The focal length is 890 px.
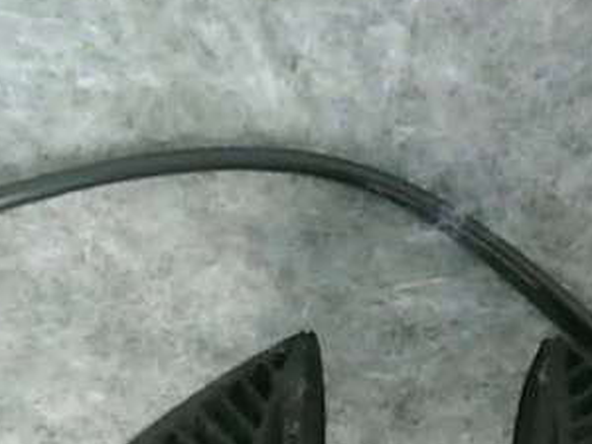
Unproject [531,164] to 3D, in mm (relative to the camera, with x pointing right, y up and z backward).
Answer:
(34, 8, -125)

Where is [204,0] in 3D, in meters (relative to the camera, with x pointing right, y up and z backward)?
(-0.012, 0.030, -0.124)

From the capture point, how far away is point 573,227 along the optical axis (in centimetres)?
12.5

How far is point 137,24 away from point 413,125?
40 mm

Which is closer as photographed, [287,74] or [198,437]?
[198,437]

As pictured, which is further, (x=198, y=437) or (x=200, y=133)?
(x=200, y=133)

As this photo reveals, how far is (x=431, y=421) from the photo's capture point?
0.426 ft

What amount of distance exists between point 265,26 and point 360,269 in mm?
37

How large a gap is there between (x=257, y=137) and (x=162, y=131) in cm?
1.3

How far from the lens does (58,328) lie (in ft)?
0.429

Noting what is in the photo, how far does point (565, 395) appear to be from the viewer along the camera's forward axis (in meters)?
0.107

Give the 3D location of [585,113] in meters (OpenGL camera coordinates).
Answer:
(0.041, 0.016, -0.124)

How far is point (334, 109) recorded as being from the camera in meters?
0.125

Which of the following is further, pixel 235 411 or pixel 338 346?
pixel 338 346

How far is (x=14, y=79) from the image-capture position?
5.00 inches

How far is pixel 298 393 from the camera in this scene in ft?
0.363

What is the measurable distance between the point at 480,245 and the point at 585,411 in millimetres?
28

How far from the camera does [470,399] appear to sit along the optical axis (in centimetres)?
12.9

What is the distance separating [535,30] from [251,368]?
0.061m

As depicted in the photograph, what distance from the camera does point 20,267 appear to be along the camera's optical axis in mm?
130

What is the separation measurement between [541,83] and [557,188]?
0.60 inches
